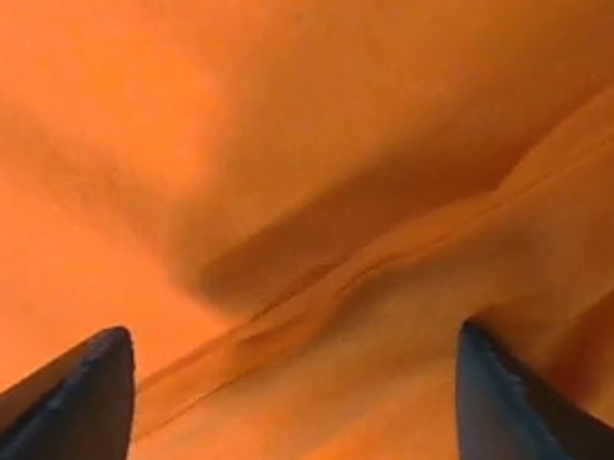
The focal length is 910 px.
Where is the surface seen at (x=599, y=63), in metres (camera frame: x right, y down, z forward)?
(0.040, -0.023, 0.123)

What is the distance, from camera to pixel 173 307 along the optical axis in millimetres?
171

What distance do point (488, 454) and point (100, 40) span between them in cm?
9.1

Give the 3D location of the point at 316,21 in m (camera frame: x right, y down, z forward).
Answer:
(0.001, -0.031, 0.136)

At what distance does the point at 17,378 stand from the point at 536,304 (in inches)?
4.54

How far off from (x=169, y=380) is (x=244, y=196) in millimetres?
44

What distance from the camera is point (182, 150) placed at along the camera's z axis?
15.5 cm

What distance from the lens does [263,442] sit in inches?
6.81

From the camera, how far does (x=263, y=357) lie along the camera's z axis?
16.4 cm

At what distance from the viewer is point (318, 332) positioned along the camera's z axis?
6.14 inches

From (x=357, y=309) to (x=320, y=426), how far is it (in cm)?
2.9

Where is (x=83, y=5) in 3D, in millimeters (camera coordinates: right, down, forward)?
(-37, -37, 150)

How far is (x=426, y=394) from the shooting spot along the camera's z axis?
157 millimetres

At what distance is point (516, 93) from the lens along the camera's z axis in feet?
0.42

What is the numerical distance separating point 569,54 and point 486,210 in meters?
0.03

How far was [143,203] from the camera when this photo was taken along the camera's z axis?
0.16 meters

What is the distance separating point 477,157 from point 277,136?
0.03 metres

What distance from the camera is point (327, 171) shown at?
146 millimetres
